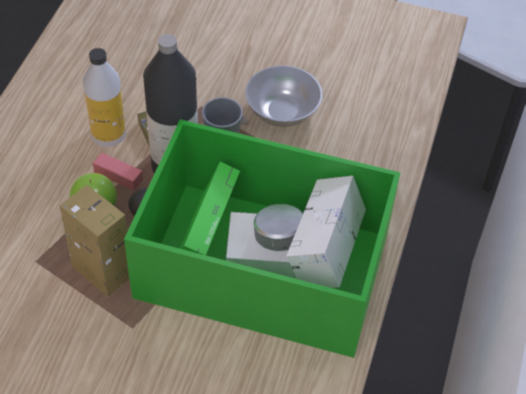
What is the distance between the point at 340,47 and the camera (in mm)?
2080

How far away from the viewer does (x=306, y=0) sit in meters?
2.165

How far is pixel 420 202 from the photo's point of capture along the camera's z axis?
2920mm

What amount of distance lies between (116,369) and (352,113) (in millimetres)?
691

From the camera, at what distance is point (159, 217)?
5.588 feet

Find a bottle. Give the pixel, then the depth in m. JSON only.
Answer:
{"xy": [103, 101], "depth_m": 1.802}

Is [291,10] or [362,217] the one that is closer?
[362,217]

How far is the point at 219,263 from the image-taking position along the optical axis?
1.539 meters

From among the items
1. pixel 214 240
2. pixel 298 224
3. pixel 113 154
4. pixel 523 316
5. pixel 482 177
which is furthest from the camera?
pixel 482 177

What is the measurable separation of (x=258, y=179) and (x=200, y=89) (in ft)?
1.032

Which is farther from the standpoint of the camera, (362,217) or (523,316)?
(362,217)

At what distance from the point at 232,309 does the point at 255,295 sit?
0.070 m

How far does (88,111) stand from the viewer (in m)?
1.844

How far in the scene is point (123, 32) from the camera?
2.089 m

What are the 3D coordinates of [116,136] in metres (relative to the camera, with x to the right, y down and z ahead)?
(-0.271, -0.112, 1.885)

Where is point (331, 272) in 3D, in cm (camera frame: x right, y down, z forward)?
(10.5, 11.7, 156.1)

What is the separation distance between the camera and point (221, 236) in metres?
1.775

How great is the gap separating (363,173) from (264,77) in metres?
0.389
